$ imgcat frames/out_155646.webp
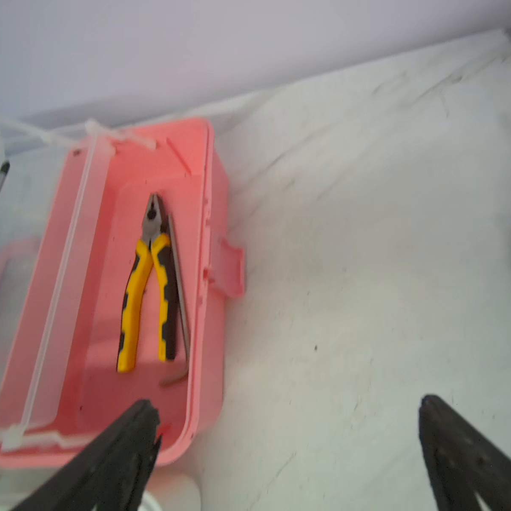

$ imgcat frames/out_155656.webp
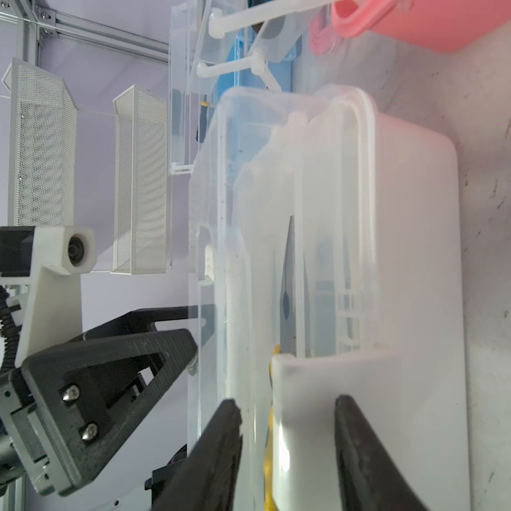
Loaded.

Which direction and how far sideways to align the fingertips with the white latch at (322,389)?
0.012 metres to the right
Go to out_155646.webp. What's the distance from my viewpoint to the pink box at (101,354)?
0.285 metres
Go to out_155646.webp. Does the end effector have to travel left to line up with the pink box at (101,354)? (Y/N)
Y
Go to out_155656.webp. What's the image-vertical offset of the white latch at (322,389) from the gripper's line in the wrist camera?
0.010 metres up
